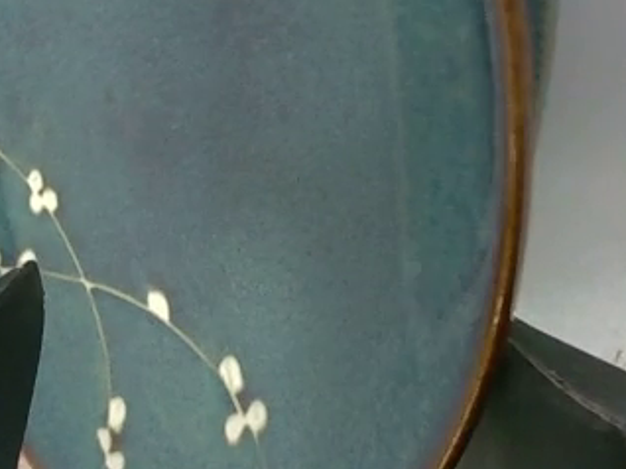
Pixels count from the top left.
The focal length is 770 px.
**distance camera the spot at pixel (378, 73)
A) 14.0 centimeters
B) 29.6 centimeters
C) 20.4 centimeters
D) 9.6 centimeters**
A) 14.0 centimeters

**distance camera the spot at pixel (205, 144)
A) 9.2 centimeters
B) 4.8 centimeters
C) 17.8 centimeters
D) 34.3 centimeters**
C) 17.8 centimeters

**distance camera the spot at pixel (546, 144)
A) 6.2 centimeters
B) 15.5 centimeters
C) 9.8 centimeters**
B) 15.5 centimeters

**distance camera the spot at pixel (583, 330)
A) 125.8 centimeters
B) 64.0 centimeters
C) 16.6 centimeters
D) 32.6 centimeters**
C) 16.6 centimeters

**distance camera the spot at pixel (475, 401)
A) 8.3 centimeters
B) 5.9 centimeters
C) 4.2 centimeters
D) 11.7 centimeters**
D) 11.7 centimeters

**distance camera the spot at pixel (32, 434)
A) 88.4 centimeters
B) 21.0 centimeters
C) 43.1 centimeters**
B) 21.0 centimeters

